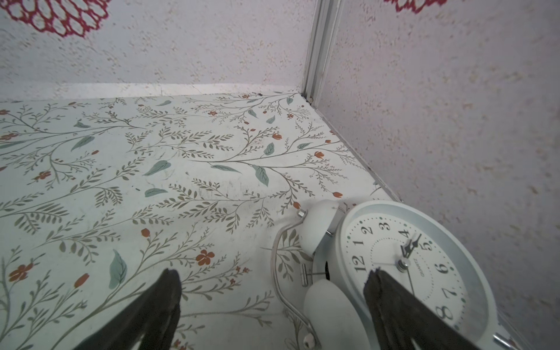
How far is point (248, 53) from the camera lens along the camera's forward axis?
1.403 ft

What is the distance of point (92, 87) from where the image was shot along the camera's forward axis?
0.373 m

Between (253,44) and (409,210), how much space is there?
0.416 meters

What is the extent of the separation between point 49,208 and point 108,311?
0.426 feet

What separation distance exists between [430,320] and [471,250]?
0.832ft

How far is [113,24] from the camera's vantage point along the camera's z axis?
33.4 cm

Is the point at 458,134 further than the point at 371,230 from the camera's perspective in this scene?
Yes

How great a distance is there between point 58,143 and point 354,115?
464 millimetres

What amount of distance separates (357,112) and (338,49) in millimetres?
137

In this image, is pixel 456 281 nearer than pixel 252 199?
Yes

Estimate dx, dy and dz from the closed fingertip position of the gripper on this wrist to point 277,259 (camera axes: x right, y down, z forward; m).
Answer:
(0.001, 0.027, 0.086)

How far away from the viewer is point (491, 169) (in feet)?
0.696

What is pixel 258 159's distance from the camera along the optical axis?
27.5cm

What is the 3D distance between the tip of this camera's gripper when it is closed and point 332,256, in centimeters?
6.4

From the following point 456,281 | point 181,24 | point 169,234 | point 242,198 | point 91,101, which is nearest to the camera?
point 456,281

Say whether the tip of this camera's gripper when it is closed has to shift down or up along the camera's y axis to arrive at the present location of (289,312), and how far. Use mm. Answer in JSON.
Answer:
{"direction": "down", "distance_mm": 53}

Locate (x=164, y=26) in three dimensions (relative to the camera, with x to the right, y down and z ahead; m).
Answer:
(-0.209, -0.246, 0.357)

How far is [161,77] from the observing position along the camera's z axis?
0.405m

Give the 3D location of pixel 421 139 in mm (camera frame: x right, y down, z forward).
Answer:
(203, -40, 276)

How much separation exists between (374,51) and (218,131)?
11.40 inches

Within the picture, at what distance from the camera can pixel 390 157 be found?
32.4cm

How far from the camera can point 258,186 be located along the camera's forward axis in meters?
0.242

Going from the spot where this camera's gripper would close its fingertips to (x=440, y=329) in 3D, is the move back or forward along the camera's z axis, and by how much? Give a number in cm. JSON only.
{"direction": "back", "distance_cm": 3.4}

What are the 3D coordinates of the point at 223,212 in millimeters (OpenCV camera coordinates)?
(-59, 42, 211)

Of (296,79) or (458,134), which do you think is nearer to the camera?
(458,134)

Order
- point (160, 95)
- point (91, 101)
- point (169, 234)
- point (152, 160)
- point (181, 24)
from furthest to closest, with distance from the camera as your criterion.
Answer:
point (160, 95) → point (181, 24) → point (91, 101) → point (152, 160) → point (169, 234)

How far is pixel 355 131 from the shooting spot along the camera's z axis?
0.393 meters
